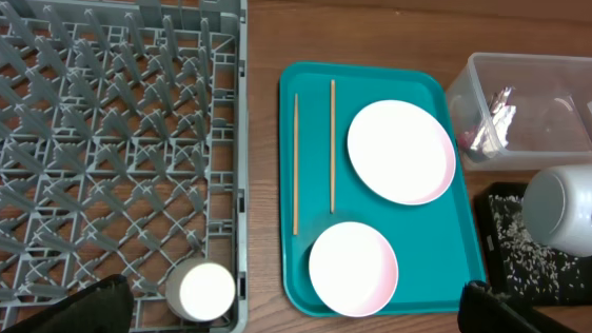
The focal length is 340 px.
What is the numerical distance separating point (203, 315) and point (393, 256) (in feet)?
0.83

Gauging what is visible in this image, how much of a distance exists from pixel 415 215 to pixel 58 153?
515 millimetres

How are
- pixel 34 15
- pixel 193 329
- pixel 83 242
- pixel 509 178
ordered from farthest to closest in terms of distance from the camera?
pixel 509 178 > pixel 34 15 > pixel 83 242 > pixel 193 329

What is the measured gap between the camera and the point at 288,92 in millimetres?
577

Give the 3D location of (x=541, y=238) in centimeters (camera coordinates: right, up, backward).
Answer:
(31.5, -9.3, -43.2)

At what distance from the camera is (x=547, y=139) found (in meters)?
0.64

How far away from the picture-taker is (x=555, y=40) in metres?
0.76

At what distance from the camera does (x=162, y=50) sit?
0.50m

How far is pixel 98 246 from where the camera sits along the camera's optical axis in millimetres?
420

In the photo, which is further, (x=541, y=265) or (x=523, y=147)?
(x=523, y=147)

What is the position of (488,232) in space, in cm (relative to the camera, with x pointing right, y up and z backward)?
(29.8, -10.2, -52.4)

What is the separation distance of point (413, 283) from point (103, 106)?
52.4 cm

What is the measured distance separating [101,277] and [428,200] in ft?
1.53

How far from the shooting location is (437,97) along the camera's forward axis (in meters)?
0.62

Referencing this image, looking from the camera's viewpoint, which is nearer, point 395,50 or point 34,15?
point 34,15

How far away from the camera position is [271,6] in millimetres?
652

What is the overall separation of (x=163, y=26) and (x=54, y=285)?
0.38 m

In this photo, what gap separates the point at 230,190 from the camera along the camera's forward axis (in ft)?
1.61

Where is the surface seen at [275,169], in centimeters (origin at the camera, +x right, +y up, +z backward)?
(-3.2, -0.4, -52.7)

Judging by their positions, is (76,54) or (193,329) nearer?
(193,329)

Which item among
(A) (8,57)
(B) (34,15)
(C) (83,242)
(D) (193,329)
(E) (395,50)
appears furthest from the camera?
(E) (395,50)

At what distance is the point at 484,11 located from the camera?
0.74 metres

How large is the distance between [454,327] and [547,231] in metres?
0.18
